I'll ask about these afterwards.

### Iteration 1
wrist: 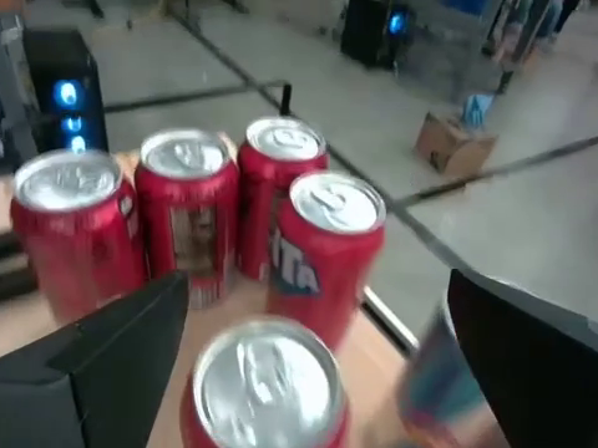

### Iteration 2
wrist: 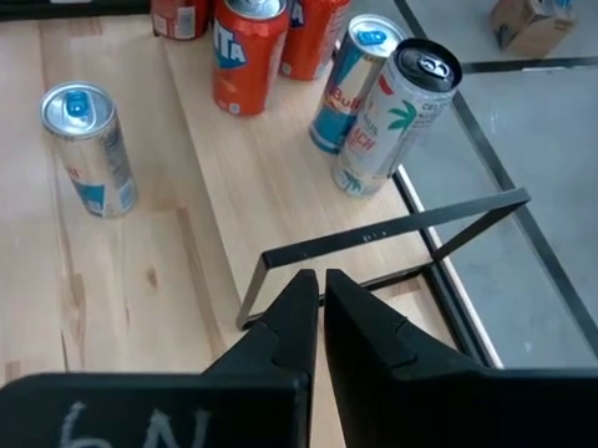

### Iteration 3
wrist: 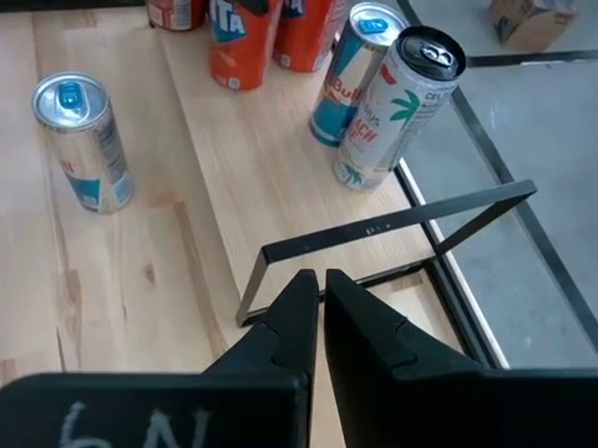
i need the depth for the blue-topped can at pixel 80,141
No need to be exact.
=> Roughly 29 cm.
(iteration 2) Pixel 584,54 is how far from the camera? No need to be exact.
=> 220 cm.
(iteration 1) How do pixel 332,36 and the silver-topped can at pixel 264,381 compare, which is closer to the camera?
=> Looks like the silver-topped can at pixel 264,381.
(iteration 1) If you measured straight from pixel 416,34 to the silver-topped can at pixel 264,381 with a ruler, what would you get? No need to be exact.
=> Somewhere around 322 cm.
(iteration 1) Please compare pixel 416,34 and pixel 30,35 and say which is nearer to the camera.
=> Looks like pixel 30,35.
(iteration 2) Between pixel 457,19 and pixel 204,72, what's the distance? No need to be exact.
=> The distance is about 206 cm.
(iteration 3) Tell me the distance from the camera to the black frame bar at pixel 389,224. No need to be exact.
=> It's roughly 24 cm from the lens.
